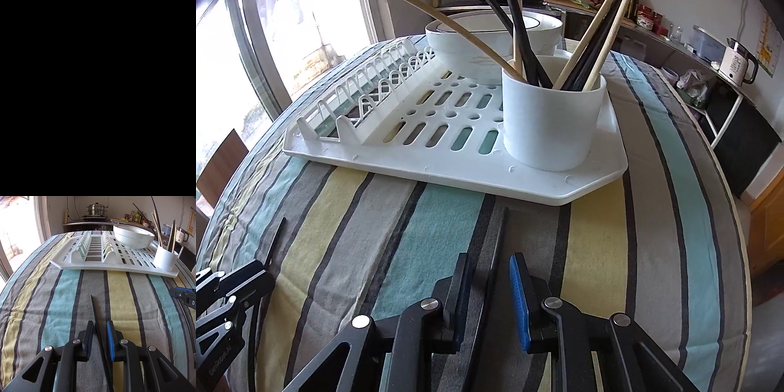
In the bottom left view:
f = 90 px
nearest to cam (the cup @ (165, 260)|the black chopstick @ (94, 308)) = The black chopstick.
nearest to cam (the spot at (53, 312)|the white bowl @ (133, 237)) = The spot at (53, 312).
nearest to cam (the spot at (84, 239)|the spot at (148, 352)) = The spot at (148, 352).
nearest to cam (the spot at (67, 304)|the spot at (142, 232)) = The spot at (67, 304).
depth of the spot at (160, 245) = 19.4 centimetres.
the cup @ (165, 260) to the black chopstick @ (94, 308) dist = 22.7 centimetres.
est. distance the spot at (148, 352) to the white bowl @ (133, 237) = 29.1 centimetres.
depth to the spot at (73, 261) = 20.5 centimetres.
